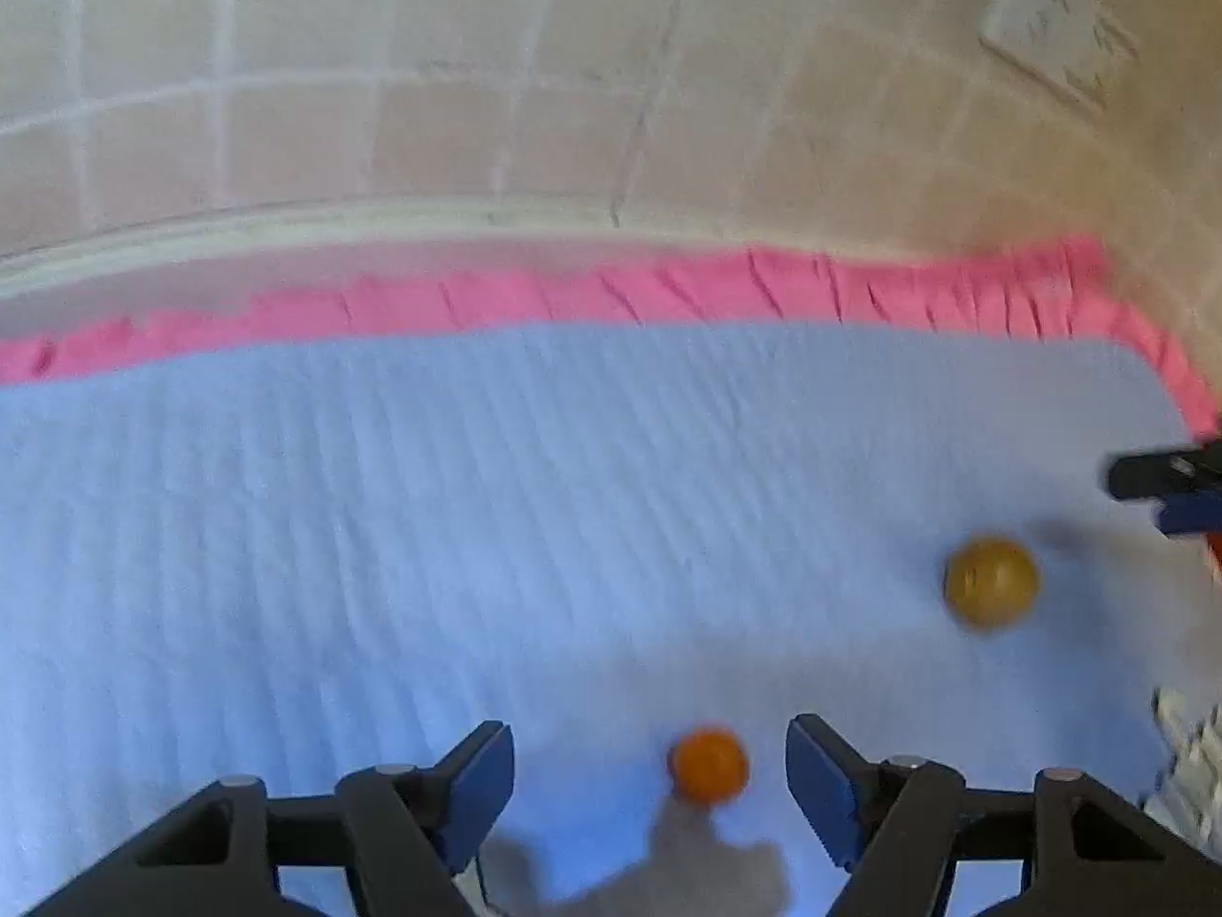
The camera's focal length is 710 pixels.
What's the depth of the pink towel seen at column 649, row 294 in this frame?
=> The camera's distance to the pink towel seen at column 649, row 294 comes out to 37.1 cm.
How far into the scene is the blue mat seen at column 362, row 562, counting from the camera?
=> The blue mat seen at column 362, row 562 sits 22.5 cm from the camera.
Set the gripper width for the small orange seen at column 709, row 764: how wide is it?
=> The real width of the small orange seen at column 709, row 764 is roughly 2.6 cm.
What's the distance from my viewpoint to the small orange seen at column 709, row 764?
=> From the viewpoint of this photo, the small orange seen at column 709, row 764 is 21.3 cm away.
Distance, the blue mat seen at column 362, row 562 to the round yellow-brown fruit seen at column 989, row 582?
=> distance from the blue mat seen at column 362, row 562 to the round yellow-brown fruit seen at column 989, row 582 is roughly 25.0 cm
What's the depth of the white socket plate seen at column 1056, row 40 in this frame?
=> The photo places the white socket plate seen at column 1056, row 40 at a depth of 33.3 cm.
